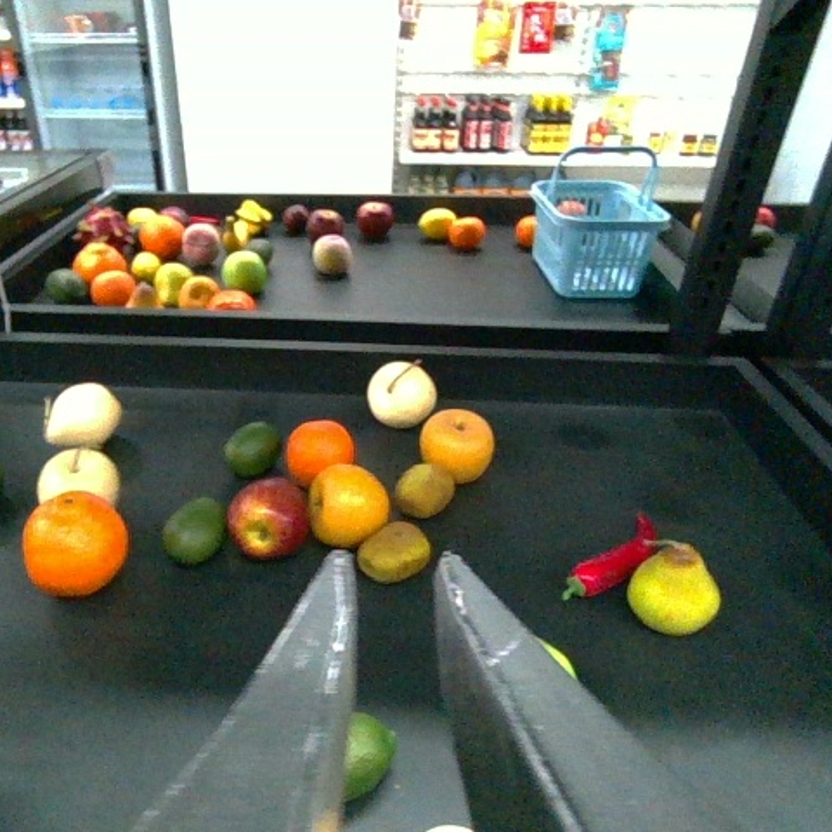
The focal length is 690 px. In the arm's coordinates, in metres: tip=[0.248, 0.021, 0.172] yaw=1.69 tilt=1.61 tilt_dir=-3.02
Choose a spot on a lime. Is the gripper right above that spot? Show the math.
Lime: pixel (366, 754)
Going straight down, the gripper lands: below the image
Error right in the image ~ 0.005 m
Error up in the image ~ 0.234 m
Image right, in the arm's axes = (cos(yaw), sin(yaw)) = (cos(1.69), sin(1.69)) = (-0.119, 0.993)
Image up, in the arm's axes = (-sin(yaw), cos(yaw)) = (-0.993, -0.119)
Move = error right * image right + error up * image up = 0.005 * (-0.119, 0.993) + 0.234 * (-0.993, -0.119) = (-0.233, -0.023) m
New position = tip + move = (0.248, 0.021) + (-0.233, -0.023) = (0.015, -0.002) m
Length of the move = sqrt((-0.233)**2 + (-0.023)**2) = 0.234 m
Lined up (within 0.02 m)? 0.234 >= 0.02, so no
